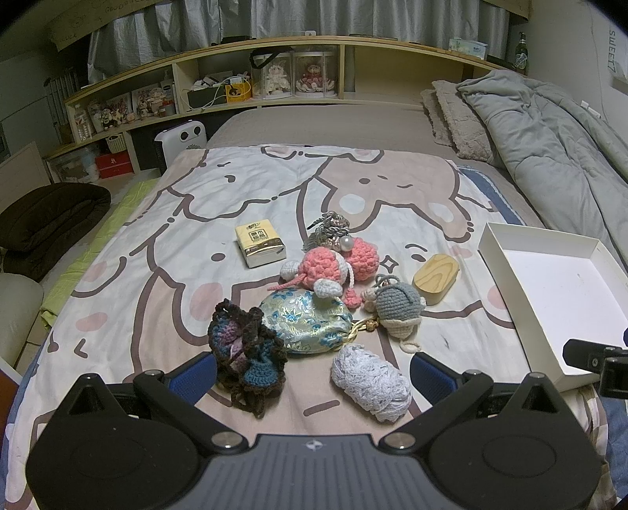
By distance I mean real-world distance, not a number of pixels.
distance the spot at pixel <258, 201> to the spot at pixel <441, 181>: 0.390 metres
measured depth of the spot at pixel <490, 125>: 0.665 metres
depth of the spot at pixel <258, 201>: 0.507 metres
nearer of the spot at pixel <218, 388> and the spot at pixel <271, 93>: the spot at pixel <218, 388>
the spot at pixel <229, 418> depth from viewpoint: 0.238 metres
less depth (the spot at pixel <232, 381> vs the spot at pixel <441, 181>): the spot at pixel <232, 381>
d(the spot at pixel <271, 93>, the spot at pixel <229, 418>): 1.267 metres
